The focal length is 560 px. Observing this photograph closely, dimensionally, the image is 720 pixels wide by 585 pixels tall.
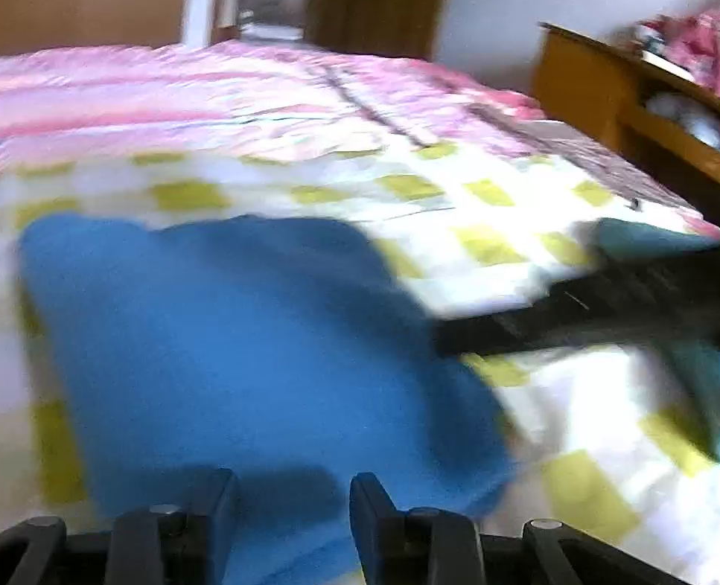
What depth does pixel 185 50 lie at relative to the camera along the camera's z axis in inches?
40.57

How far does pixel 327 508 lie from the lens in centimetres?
15.6

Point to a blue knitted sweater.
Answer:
(260, 353)

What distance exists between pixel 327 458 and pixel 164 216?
27.4cm

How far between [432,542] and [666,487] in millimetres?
264

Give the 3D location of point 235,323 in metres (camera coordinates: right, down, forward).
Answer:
(-0.047, 0.012, 0.208)

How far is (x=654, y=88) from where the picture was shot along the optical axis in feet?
4.377

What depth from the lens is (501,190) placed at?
1.979ft

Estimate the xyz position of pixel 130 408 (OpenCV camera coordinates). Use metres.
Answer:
(-0.077, 0.038, 0.173)

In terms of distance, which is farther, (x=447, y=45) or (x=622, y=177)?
(x=447, y=45)

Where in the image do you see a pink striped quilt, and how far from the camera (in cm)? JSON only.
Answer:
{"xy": [112, 100], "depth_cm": 66.2}

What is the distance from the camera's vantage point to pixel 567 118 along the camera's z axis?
1543 millimetres

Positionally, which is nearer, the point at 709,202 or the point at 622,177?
the point at 622,177

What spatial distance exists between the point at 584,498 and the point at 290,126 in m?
0.544

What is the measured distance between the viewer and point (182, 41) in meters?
2.042

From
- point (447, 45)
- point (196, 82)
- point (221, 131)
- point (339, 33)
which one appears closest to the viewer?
point (221, 131)

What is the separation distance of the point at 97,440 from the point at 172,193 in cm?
29.0

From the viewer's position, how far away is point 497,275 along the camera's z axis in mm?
423

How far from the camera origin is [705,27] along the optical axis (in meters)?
1.369
